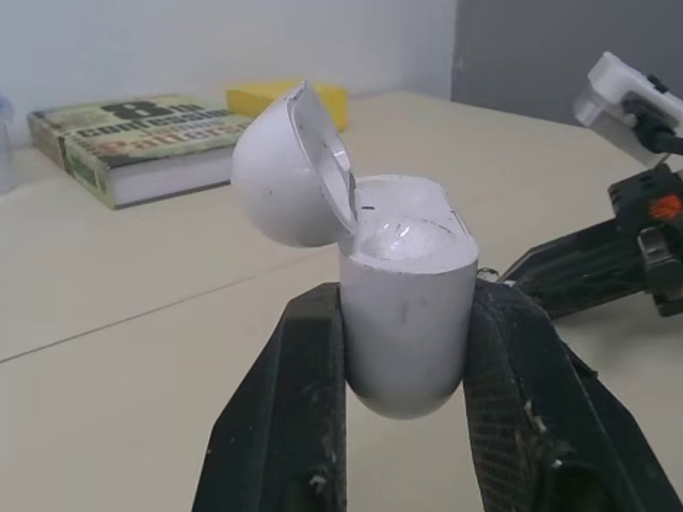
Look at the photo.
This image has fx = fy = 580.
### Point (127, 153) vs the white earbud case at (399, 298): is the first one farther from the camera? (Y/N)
Y

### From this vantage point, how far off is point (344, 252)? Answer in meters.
It's roughly 0.082 m from the lens.

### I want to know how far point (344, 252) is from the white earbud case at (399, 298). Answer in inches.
roughly 0.4 in

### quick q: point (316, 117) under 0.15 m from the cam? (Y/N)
Y

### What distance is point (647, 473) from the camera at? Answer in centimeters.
Around 6.0 cm.

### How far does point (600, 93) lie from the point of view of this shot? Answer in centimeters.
The depth is 22.4 cm.

